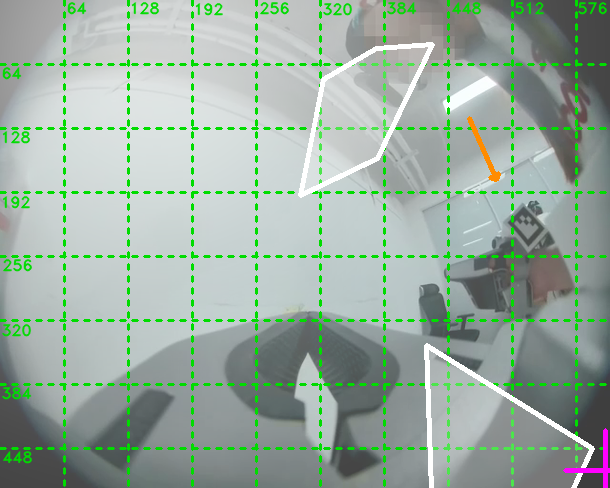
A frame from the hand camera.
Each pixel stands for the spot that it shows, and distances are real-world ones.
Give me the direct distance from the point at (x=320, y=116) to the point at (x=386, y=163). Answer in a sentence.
Between the point at (x=320, y=116) and the point at (x=386, y=163), the distance is 1.84 meters.
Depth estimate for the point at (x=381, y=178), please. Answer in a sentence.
Relative to the camera, the point at (x=381, y=178) sits at a depth of 2.03 meters.
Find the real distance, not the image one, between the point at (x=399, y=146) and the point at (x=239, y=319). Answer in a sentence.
Measured in 3D, the distance from the point at (x=399, y=146) to the point at (x=239, y=319) is 2.19 meters.
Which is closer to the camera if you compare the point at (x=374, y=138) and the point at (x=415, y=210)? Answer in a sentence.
When the point at (x=374, y=138) and the point at (x=415, y=210) are compared by distance to the camera, the closer is the point at (x=374, y=138).
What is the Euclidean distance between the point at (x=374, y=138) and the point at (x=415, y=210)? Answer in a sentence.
The distance from the point at (x=374, y=138) to the point at (x=415, y=210) is 1.53 meters.
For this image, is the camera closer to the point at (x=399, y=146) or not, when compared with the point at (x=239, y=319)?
Nope
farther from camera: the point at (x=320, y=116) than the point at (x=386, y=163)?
Nope
